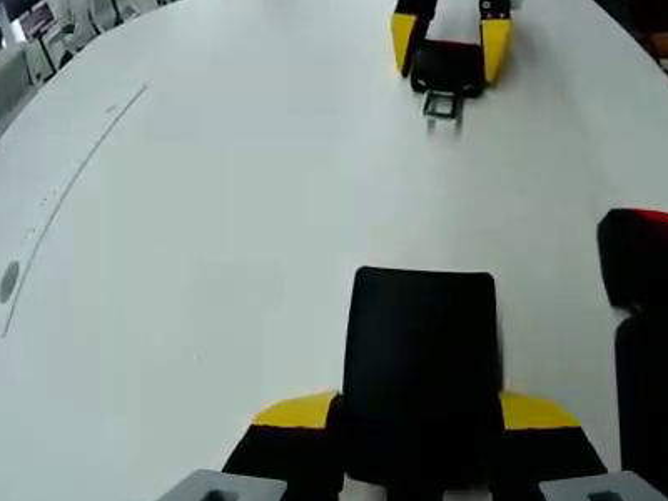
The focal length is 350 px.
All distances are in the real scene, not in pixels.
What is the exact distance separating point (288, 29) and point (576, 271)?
355 mm

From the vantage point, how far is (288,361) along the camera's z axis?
0.14m

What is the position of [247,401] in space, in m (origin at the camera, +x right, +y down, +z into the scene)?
(-0.038, 0.062, 0.136)

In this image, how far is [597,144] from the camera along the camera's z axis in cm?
17.3

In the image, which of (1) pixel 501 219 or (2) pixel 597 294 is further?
(1) pixel 501 219

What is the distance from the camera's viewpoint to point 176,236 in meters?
0.19

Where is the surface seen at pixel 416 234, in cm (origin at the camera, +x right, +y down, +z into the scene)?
(3.9, -0.7, 16.3)

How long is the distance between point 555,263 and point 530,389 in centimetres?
6.2

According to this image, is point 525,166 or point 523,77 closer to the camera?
point 525,166

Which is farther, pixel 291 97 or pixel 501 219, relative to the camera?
pixel 291 97

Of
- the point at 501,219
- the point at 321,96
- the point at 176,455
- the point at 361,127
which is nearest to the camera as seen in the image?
the point at 176,455

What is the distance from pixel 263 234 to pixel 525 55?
259mm

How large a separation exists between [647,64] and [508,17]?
210 millimetres

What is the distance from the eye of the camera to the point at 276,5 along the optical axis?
1.273 ft

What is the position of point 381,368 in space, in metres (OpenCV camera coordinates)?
(0.013, 0.035, 0.100)

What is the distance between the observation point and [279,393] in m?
0.14

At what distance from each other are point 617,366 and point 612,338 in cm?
1.5

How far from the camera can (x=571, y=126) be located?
7.26 inches

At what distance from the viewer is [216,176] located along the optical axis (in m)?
0.21

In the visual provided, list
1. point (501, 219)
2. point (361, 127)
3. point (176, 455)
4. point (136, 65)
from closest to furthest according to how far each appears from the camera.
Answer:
point (176, 455), point (501, 219), point (361, 127), point (136, 65)

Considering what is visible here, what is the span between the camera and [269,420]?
9.0 centimetres

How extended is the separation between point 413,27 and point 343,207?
15.1 centimetres

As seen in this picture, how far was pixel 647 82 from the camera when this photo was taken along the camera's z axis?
0.20 meters
